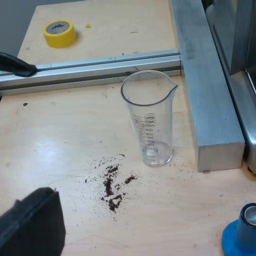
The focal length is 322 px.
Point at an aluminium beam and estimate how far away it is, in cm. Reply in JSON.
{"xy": [205, 91], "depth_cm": 41.0}
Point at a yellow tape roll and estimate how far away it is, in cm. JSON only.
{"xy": [59, 33], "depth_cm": 57.6}
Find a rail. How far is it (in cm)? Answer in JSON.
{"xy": [88, 66], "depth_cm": 51.8}
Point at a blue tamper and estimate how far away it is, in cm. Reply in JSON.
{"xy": [250, 235], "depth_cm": 27.5}
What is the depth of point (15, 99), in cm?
51.0
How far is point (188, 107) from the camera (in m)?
0.43
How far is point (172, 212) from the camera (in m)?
0.36
